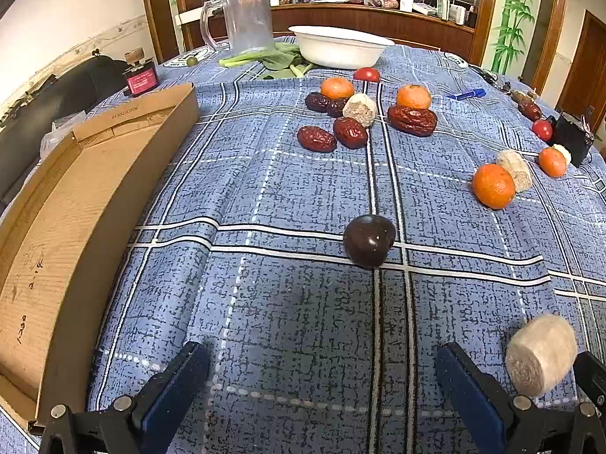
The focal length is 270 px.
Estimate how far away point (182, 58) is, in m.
0.406
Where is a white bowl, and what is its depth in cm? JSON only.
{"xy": [339, 46], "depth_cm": 26.0}
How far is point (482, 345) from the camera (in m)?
0.111
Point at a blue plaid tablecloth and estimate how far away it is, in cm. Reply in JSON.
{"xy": [280, 189], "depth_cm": 16.6}
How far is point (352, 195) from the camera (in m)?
0.164
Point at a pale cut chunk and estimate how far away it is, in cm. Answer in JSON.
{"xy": [541, 354], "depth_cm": 8.1}
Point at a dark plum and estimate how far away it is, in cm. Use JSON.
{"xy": [369, 240], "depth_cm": 12.4}
